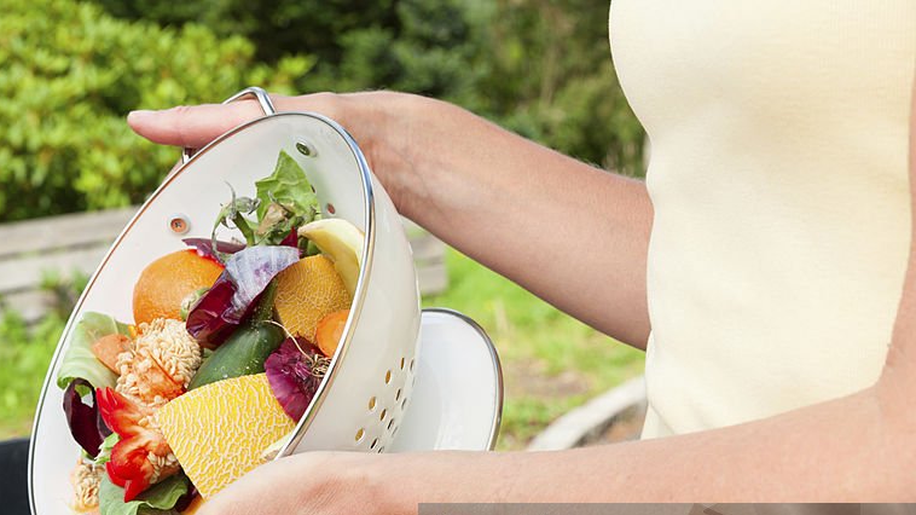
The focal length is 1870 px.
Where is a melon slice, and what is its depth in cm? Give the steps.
Position in the image: (224, 429)
Endpoints: (175, 455), (278, 401)
Size in pixels = √((278 - 175)² + (455 - 401)²) = 116 px
Actual size ≈ 5.4 cm
Distance from the camera = focal length · actual size / size in pixels = 1870 · 5.4 / 116 = 87.1 cm
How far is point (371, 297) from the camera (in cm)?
82.7
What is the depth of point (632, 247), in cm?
98.4
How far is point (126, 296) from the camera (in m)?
0.99
